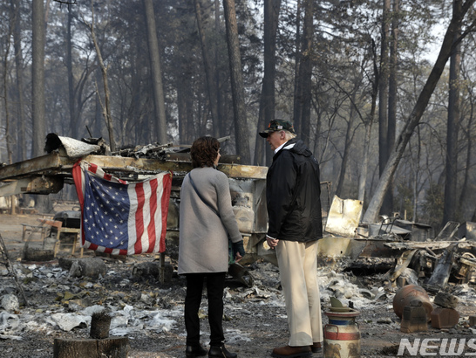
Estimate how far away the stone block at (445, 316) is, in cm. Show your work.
Edges: (430, 317), (459, 317)
Real size ≈ 35.1 cm
Size in pixels = 459 − 430 = 29 px
Focal length ≈ 550 px
Depth = focal length × real size ÷ size in pixels = 550 × 35.1 ÷ 29 = 665.7 cm
